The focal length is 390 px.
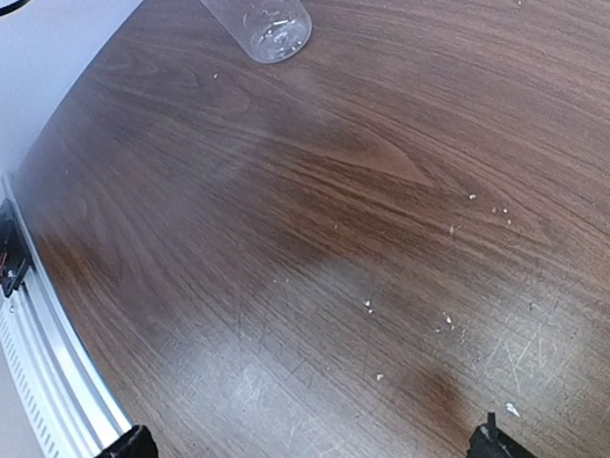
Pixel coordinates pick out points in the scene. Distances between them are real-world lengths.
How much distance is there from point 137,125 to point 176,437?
325 millimetres

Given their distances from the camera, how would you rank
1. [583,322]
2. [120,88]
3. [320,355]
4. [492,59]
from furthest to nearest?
[120,88]
[492,59]
[320,355]
[583,322]

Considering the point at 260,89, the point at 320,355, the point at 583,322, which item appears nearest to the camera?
the point at 583,322

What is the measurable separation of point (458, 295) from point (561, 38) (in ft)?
0.71

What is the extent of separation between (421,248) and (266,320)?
4.24 inches

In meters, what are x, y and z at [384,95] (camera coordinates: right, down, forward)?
(0.059, -0.099, 0.277)

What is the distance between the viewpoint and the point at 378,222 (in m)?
0.24

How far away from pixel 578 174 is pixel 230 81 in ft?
1.01

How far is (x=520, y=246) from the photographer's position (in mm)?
199

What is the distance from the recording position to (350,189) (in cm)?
25.9

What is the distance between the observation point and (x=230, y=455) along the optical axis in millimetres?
222

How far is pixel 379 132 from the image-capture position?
0.27 meters

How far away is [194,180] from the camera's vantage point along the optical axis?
0.33 m

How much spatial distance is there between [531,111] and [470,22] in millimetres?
103

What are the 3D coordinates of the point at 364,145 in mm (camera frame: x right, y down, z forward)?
(41, -58, 267)

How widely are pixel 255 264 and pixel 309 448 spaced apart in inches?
4.95

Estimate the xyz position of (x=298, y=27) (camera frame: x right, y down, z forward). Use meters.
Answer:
(-0.006, -0.178, 0.317)

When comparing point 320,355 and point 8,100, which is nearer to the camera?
point 320,355

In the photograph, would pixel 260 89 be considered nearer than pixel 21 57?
Yes

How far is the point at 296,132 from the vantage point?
29.8 cm

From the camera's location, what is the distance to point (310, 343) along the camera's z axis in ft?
0.76

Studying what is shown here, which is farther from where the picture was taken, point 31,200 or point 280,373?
point 31,200

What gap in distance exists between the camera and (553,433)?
0.15 meters
